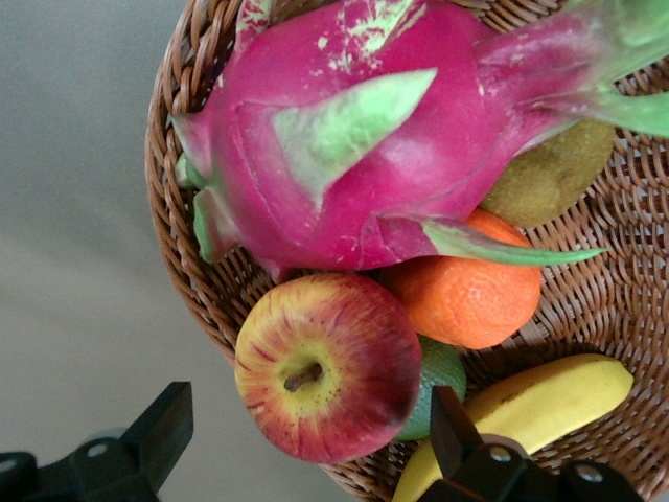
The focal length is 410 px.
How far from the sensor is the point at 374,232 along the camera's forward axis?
12.8 cm

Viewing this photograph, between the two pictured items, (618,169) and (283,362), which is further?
(618,169)

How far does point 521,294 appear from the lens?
17.9 centimetres

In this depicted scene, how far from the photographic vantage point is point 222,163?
0.131m

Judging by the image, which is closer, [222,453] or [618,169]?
[618,169]

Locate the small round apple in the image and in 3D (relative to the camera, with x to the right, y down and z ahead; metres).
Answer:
[327, 365], at (-0.004, 0.038, 0.141)

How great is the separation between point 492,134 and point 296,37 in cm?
6.6

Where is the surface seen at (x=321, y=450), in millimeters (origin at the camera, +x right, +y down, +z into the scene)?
(-6, 67, 138)

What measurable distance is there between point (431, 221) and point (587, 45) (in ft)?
0.198

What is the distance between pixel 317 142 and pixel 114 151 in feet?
0.558

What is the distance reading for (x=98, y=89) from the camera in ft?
0.695

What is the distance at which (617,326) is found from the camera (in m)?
0.254

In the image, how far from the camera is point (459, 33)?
0.116 meters

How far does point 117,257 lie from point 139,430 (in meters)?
0.156

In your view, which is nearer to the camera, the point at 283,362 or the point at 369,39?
the point at 369,39

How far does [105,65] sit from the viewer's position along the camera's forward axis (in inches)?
8.18

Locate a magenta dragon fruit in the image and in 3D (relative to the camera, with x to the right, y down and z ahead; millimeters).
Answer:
[355,157], at (5, -25, 101)

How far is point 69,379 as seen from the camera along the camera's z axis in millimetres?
272

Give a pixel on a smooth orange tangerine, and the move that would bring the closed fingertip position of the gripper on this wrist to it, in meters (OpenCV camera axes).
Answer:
[467,298], offset (0.065, -0.044, 0.007)

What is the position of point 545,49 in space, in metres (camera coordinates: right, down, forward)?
(0.056, -0.055, 0.108)
